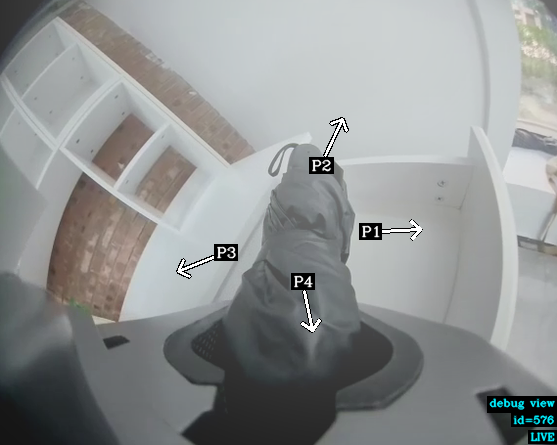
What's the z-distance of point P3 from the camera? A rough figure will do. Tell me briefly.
Somewhere near 32 cm.
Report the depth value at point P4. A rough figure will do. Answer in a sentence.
It's 5 cm away.
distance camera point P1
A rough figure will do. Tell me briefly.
16 cm.
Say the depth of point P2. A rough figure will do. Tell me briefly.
About 45 cm from the camera.
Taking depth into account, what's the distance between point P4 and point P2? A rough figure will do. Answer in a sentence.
I get 62 cm.
